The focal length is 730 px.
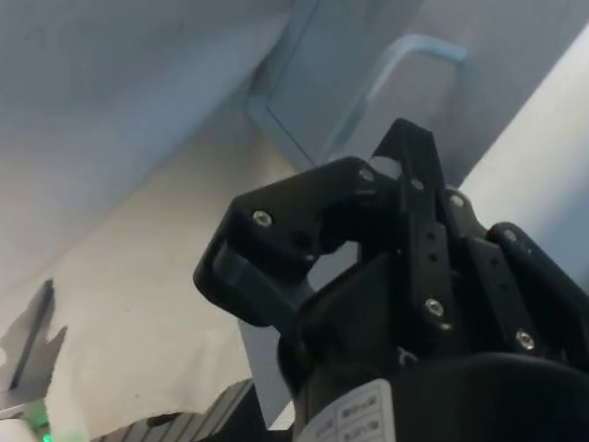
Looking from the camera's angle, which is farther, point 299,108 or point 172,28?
point 299,108

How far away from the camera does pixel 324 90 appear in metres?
0.521

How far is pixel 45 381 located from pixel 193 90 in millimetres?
342

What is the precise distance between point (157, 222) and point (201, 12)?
20.5 centimetres

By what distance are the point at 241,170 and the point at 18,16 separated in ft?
0.851

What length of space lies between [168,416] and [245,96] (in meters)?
0.576

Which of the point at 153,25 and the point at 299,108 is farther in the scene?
the point at 299,108

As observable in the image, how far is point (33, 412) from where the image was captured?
0.718 meters

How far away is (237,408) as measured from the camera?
1154mm

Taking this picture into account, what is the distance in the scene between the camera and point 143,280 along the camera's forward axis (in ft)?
2.256

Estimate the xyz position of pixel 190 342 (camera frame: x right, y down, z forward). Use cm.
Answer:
(-12.1, 14.2, 85.1)

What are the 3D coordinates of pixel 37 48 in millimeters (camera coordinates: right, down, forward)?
(-149, -100, 437)

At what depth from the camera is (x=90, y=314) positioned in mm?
675

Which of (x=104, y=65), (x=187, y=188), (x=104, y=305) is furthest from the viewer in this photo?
(x=104, y=305)

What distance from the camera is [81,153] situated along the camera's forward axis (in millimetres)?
511

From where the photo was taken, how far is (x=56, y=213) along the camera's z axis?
1.762 ft

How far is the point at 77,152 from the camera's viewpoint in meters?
0.509

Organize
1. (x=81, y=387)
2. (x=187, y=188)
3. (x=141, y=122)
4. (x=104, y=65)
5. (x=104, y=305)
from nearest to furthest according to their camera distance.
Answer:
(x=104, y=65)
(x=141, y=122)
(x=187, y=188)
(x=104, y=305)
(x=81, y=387)

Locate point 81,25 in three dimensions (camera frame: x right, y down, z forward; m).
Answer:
(-0.125, -0.114, 0.444)

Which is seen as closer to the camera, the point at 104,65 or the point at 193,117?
the point at 104,65

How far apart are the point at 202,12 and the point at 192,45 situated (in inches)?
0.91

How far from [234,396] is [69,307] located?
52.3 centimetres

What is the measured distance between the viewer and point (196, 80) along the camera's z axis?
1.699ft
